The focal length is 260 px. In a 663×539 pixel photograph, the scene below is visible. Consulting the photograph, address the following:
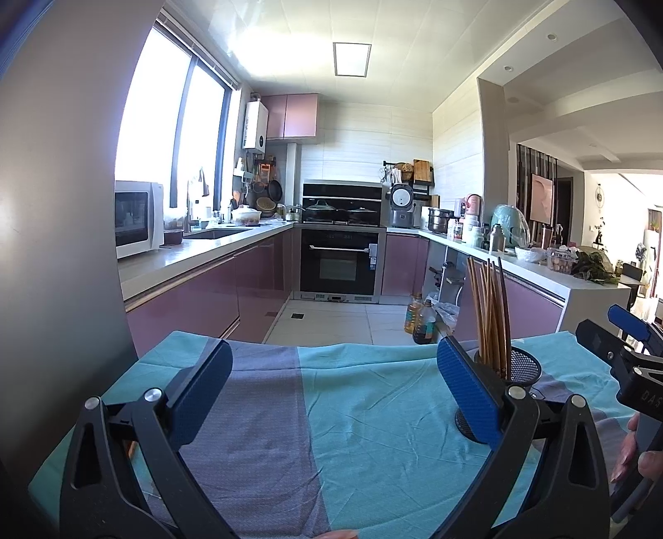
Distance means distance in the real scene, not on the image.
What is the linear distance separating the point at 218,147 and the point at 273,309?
1.50 meters

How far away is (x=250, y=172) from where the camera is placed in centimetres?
228.7

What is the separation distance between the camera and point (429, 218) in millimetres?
2097

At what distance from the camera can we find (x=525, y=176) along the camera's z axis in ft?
7.86

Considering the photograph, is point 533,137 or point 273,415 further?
point 533,137

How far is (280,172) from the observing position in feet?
8.55

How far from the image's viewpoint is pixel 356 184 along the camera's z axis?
2.54 metres

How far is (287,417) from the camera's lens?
265 mm

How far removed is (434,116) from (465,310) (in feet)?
7.15

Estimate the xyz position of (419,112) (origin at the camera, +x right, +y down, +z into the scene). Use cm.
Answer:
(96.6, -176.7, 240.4)

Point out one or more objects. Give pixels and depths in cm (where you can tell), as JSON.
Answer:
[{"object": "oven", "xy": [340, 265], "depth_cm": 237.1}, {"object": "grey fridge wall", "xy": [54, 207]}, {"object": "holder", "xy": [518, 373], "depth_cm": 24.4}]

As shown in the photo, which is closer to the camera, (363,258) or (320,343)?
(320,343)

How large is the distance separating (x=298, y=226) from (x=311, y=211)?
0.26m

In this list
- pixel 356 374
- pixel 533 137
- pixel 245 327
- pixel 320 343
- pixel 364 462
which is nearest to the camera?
pixel 364 462

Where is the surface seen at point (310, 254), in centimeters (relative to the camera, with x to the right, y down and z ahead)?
(-21.7, -11.7, 235.0)

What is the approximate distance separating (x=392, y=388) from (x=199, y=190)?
140.9cm

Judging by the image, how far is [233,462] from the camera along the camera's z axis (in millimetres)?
188

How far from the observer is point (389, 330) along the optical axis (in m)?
1.94
